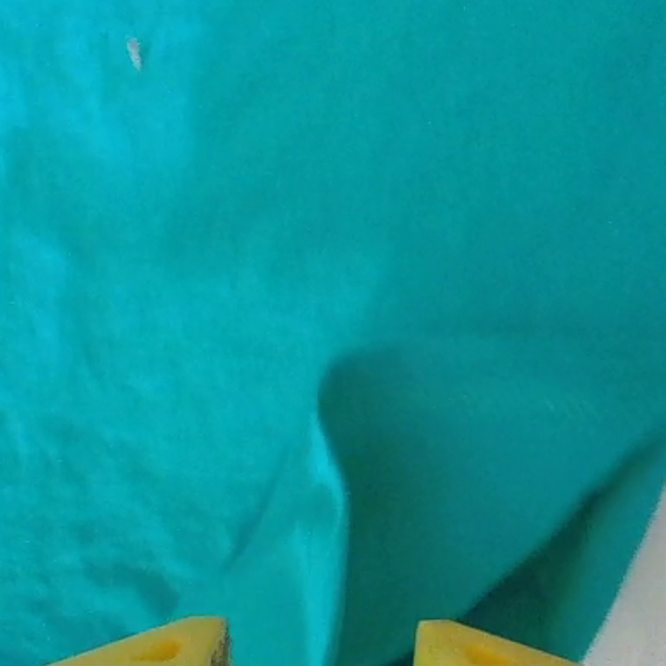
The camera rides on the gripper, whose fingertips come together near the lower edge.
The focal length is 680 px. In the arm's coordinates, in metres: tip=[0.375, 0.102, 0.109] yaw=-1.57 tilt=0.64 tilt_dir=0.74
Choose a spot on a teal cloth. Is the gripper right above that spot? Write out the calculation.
Teal cloth: pixel (342, 301)
Going straight down, the gripper lands at: (475, 538)
Gap right in the picture ≈ -0.039 m
Gap up in the picture ≈ 0.063 m
Picture right, in the arm's axes = (cos(yaw), sin(yaw)) = (cos(-1.57), sin(-1.57)) = (0.001, -1.000)
Picture up, in the arm's axes = (-sin(yaw), cos(yaw)) = (1.000, 0.001)
Move = gap right * picture right + gap up * picture up = -0.039 * (0.001, -1.000) + 0.063 * (1.000, 0.001) = (0.063, 0.039) m
New position = tip + move = (0.375, 0.102) + (0.063, 0.039) = (0.438, 0.141) m
Length of the move = sqrt(0.063^2 + 0.039^2) = 0.074 m
Lined up (within 0.02 m)? 0.074 >= 0.02, so no
